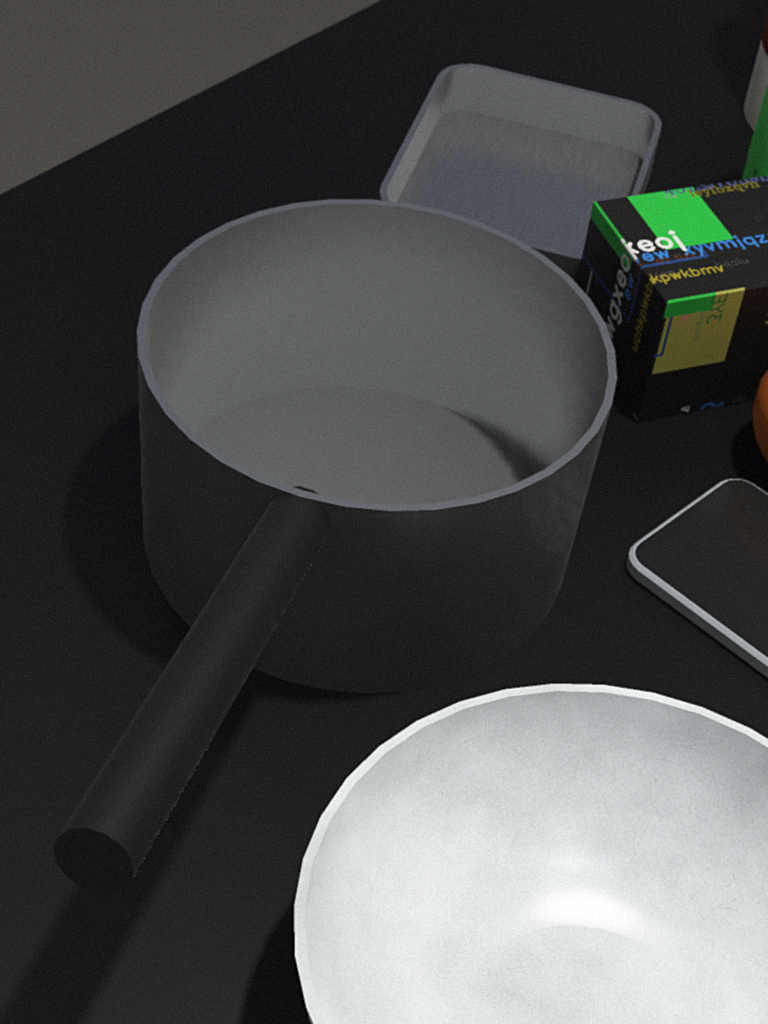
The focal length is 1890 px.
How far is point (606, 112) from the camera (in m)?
0.926
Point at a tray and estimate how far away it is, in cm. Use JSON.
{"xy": [523, 156], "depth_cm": 92.3}
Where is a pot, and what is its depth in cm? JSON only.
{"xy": [351, 409], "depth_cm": 77.8}
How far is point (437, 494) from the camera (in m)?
0.747
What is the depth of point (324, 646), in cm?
65.9
